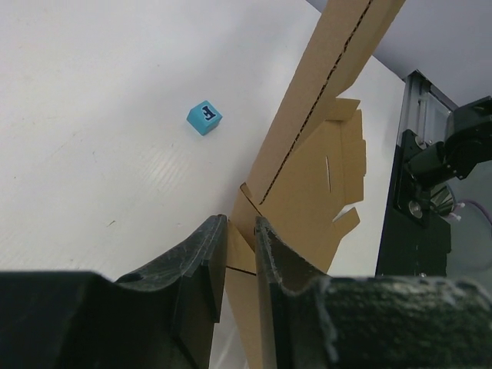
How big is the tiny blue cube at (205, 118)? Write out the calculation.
Physical size ≈ 3.2 cm
Endpoints: (194, 107), (214, 127)
Apparent size = √((214 - 194)² + (127 - 107)²) = 28 px
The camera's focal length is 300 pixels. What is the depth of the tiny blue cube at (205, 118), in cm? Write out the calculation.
Distance from the camera = focal length × physical size / apparent size = 300 × 3.2 / 28 = 34.3 cm
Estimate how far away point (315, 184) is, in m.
0.321
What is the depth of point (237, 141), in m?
0.382
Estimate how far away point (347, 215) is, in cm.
39.7
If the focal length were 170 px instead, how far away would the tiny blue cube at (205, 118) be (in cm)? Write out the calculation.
Distance from the camera = focal length × physical size / apparent size = 170 × 3.2 / 28 = 19.4 cm
